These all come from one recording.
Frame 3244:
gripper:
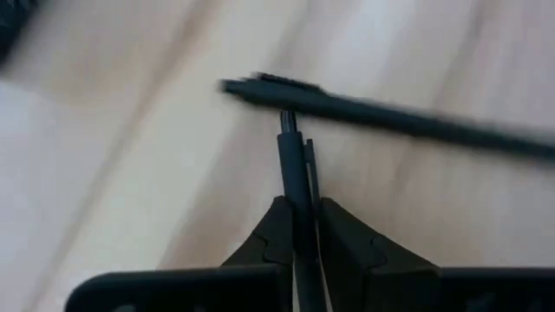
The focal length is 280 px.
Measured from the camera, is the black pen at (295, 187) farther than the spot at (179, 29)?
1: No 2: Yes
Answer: 1: No
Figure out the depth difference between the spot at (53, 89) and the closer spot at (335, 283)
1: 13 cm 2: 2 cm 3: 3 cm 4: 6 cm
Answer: 4: 6 cm
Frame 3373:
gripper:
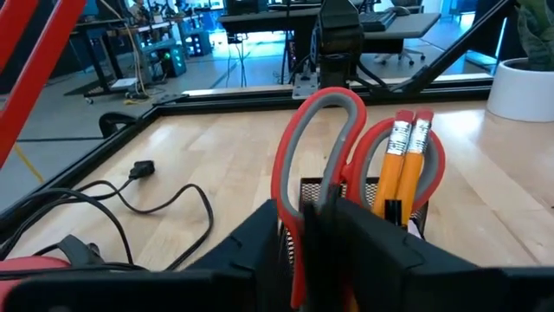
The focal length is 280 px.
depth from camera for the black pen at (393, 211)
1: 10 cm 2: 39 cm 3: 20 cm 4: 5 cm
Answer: 1: 10 cm
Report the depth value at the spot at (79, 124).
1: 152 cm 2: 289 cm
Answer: 2: 289 cm
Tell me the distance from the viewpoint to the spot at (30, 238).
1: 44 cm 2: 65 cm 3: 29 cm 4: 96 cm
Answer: 3: 29 cm
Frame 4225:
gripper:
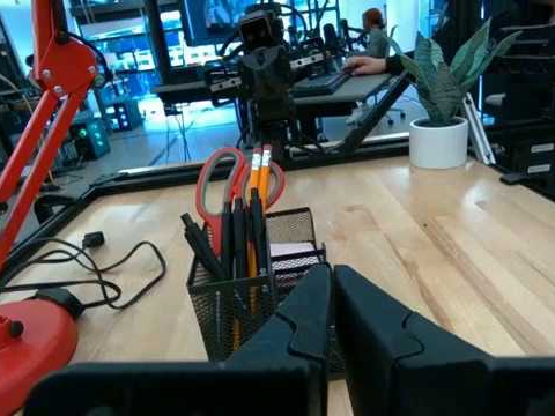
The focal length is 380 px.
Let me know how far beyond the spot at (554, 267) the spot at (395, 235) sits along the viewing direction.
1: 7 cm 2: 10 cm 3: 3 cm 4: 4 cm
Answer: 2: 10 cm
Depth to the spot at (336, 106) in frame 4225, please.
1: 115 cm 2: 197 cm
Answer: 1: 115 cm
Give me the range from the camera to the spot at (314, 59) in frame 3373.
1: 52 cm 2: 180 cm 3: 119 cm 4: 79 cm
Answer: 1: 52 cm
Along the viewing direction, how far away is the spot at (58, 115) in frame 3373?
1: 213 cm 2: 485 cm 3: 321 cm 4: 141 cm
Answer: 3: 321 cm
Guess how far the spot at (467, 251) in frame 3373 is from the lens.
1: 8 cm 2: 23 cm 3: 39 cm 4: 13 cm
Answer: 2: 23 cm
